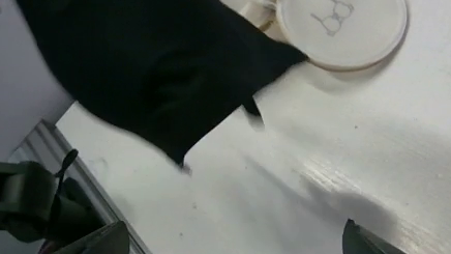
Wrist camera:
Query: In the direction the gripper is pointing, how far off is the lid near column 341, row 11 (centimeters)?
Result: 40.8 cm
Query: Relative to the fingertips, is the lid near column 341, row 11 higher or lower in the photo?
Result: higher
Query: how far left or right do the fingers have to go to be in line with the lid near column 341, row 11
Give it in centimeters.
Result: 11.9 cm right
